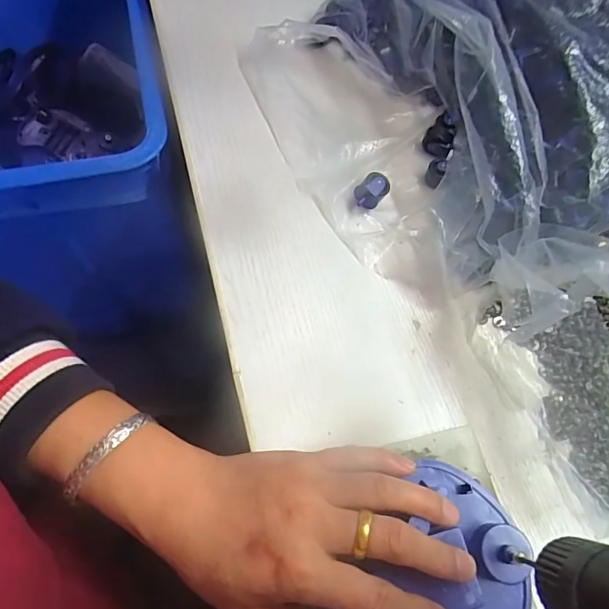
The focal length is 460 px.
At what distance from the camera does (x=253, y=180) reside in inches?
13.93

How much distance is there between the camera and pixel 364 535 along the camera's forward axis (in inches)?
8.47

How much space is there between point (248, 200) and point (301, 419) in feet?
0.548

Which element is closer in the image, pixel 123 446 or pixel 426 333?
pixel 123 446

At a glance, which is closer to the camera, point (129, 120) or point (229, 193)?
point (229, 193)

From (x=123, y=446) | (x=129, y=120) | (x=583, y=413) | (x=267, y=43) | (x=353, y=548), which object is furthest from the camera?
(x=129, y=120)

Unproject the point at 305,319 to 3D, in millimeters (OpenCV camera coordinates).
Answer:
(1, 10, 315)

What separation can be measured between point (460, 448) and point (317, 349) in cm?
10.9

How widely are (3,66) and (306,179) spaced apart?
2.176ft

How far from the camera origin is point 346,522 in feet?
0.720

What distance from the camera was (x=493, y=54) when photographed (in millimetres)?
294

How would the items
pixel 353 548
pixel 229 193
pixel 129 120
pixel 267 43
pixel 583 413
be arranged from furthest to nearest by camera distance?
pixel 129 120 → pixel 267 43 → pixel 229 193 → pixel 583 413 → pixel 353 548

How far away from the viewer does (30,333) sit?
26.9 cm

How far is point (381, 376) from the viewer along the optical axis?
303 millimetres

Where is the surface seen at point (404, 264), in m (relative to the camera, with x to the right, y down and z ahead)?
(0.072, -0.029, 0.330)

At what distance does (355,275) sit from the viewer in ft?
1.087

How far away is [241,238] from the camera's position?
1.088 ft

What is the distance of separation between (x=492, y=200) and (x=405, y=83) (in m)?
0.161

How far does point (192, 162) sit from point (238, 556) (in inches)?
10.86

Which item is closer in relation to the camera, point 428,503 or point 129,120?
point 428,503

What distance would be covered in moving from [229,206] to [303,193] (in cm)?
5.9

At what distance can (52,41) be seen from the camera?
0.752 metres

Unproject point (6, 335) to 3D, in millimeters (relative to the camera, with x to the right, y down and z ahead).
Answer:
(-169, 18, 260)
